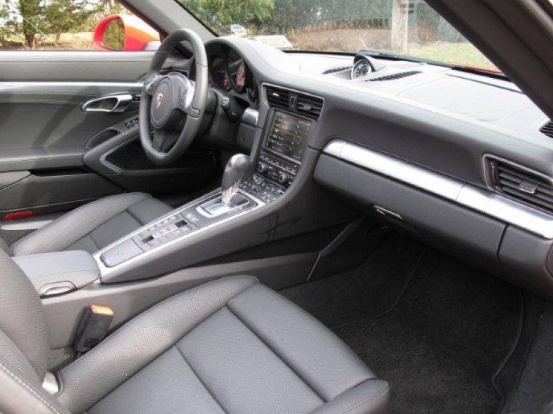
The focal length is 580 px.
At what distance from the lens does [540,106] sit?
103cm

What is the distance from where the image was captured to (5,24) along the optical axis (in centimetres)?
263

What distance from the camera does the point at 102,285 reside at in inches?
68.3

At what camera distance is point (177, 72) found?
2.44m

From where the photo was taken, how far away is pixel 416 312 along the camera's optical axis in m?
2.27

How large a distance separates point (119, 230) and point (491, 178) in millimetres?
1338

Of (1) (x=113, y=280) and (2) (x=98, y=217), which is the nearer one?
(1) (x=113, y=280)

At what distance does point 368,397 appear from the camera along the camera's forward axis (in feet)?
4.17

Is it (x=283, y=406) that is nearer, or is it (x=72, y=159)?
(x=283, y=406)

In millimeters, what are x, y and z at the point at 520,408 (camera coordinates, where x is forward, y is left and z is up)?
(1523, -642, -532)

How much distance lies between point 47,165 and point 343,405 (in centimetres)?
195

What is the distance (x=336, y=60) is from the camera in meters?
2.47

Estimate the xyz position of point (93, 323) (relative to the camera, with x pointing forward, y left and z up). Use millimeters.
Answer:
(1650, 518, -331)

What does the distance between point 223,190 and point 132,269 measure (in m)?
0.50

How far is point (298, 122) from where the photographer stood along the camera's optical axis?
6.90 feet

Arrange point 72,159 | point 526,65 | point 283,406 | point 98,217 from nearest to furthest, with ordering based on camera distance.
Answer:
point 526,65 → point 283,406 → point 98,217 → point 72,159

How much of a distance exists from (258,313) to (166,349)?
258 mm

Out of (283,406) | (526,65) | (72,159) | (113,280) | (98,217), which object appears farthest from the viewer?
(72,159)

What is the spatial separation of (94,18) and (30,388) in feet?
7.54

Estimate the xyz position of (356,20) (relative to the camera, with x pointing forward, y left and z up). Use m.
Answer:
(2.34, -0.32, 0.75)

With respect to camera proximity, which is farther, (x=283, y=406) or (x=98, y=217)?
(x=98, y=217)

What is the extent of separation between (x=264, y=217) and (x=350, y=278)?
1.65ft

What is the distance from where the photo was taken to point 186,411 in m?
1.32
